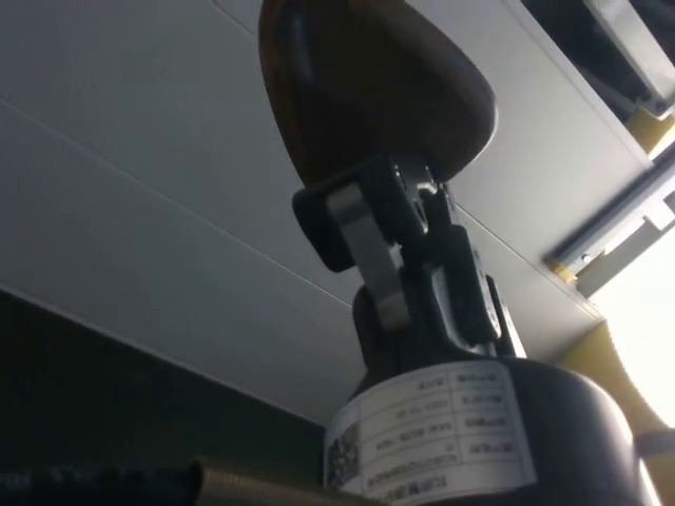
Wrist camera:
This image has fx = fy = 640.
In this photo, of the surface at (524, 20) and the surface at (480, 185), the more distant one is the surface at (480, 185).
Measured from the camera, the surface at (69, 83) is 1.24 m away.
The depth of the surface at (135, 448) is 1.52 m.
